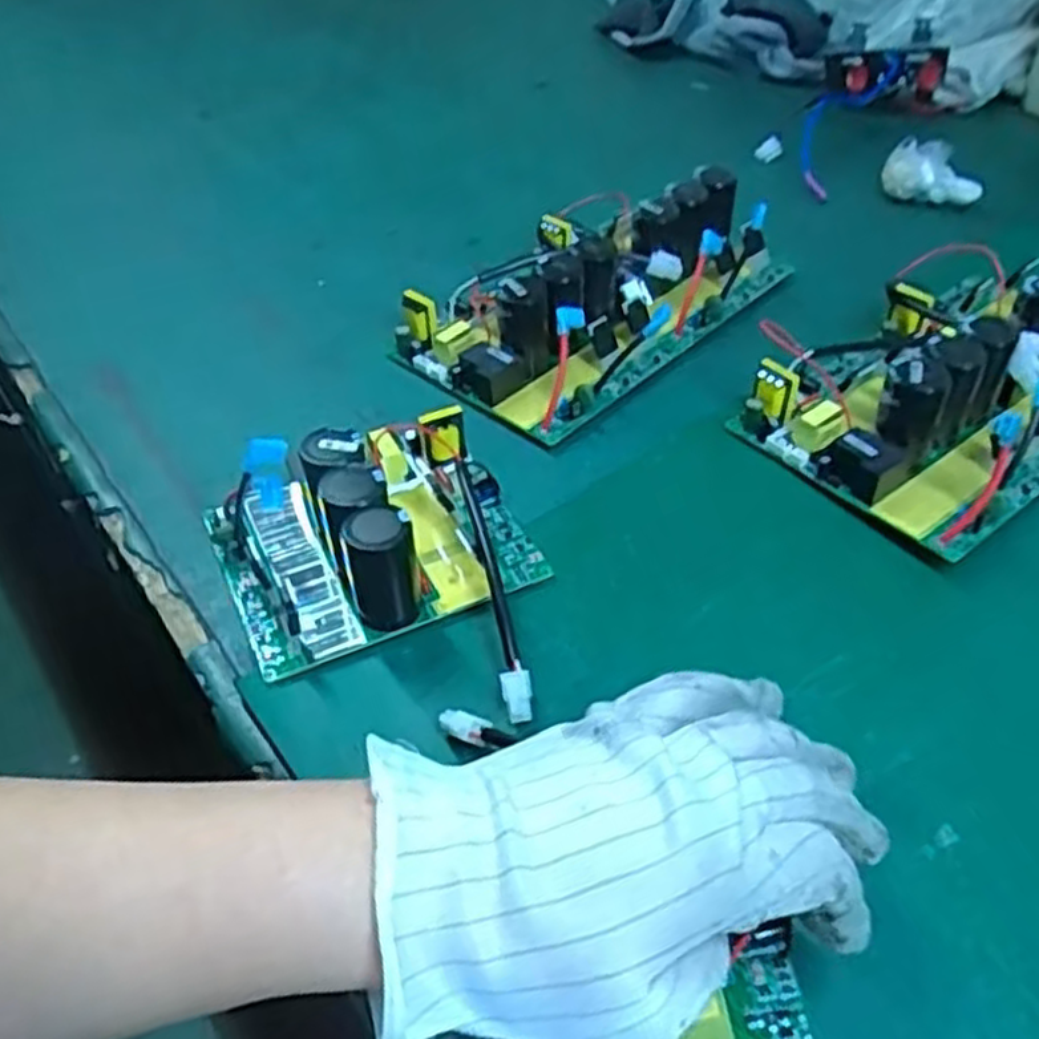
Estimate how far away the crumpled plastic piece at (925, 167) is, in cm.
69.1
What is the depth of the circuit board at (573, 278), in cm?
58.2
